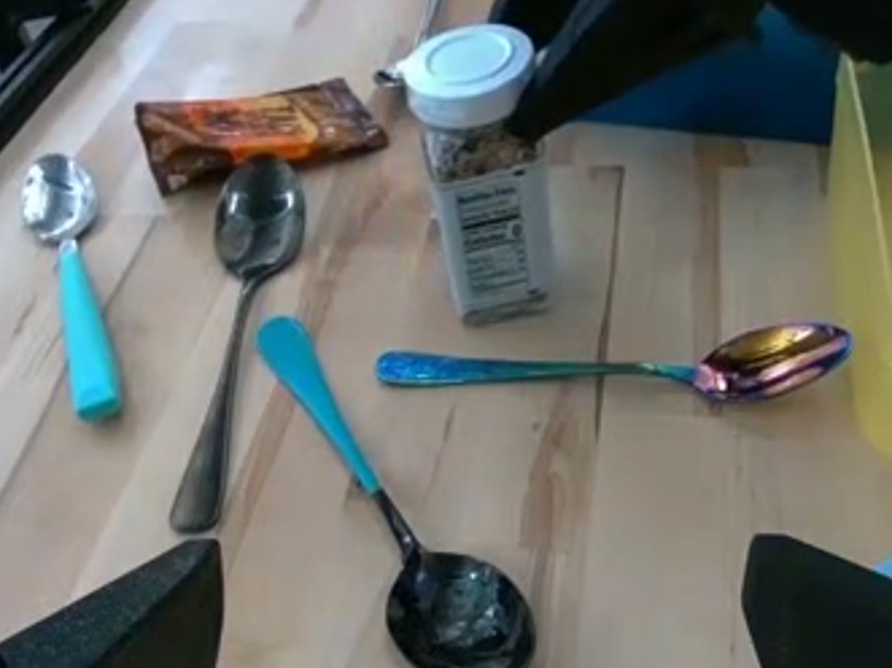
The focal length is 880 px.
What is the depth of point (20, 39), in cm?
58.7
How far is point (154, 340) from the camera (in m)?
0.388
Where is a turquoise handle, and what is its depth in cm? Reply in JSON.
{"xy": [281, 340], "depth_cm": 37.1}
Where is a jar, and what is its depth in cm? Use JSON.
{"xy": [467, 71], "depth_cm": 29.3}
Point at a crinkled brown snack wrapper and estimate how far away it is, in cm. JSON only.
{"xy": [305, 125], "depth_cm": 47.0}
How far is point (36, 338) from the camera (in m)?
0.400
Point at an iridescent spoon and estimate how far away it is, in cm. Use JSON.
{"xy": [772, 359], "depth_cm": 31.5}
